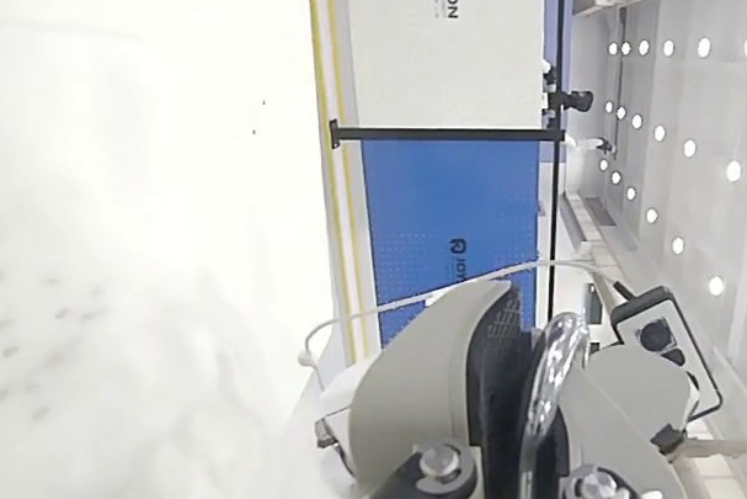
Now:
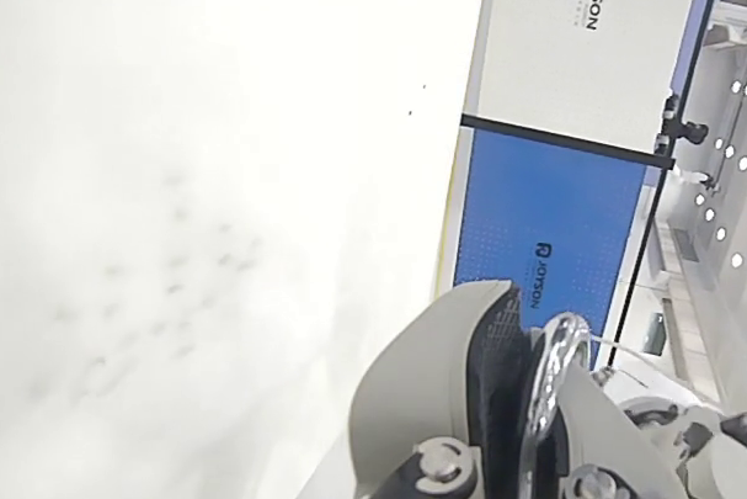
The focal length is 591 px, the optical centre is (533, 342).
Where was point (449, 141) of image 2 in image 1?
[311, 156]
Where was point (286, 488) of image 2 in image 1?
out of view
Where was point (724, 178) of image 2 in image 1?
[621, 139]
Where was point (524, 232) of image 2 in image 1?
[436, 232]
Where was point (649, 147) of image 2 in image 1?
[537, 123]
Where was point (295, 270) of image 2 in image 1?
[154, 311]
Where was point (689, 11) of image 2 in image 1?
out of view
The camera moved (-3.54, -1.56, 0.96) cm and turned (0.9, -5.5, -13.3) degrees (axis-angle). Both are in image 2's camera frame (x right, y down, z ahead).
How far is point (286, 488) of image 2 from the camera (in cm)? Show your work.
Same point in image 1: out of view, so can't triangulate
Estimated depth ~ 41.1 cm
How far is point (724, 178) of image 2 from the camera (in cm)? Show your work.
Same point in image 1: (621, 139)
Lens distortion: small
Without the rotation = (621, 139) rotated by (-0.9, 5.5, 13.3) degrees = (723, 177)
Shift in x = 723 - 724 = -1 px, too small to triangulate
Estimated depth ~ 1017.7 cm
